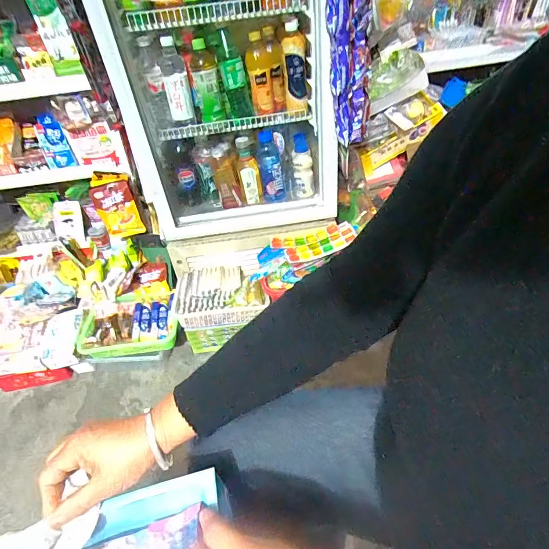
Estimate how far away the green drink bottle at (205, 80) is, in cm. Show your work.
Opposite edges: (198, 37), (213, 121)
Actual size ≈ 22.7 cm
Size in the image = sqrt((213 - 198)^2 + (121 - 37)^2) = 85 px
Focal length ≈ 370 px
Depth = focal length * actual size / size in the image = 370 * 22.7 / 85 = 98.8 cm
